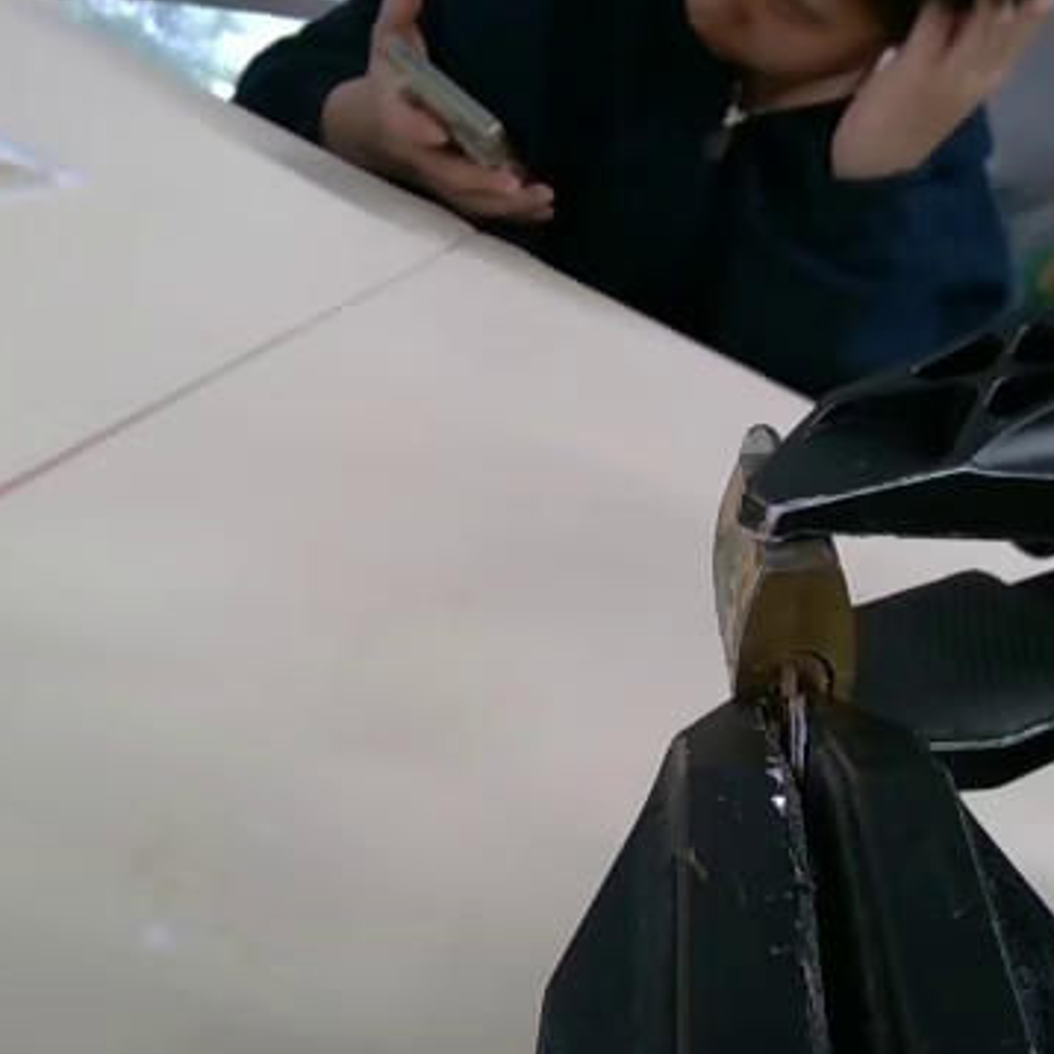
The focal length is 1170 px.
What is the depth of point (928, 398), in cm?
10.1
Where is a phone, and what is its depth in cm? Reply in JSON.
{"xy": [448, 104], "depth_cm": 56.9}
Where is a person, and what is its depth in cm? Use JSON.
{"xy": [764, 133], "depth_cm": 61.6}
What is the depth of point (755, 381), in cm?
62.7
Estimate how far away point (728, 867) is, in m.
0.07
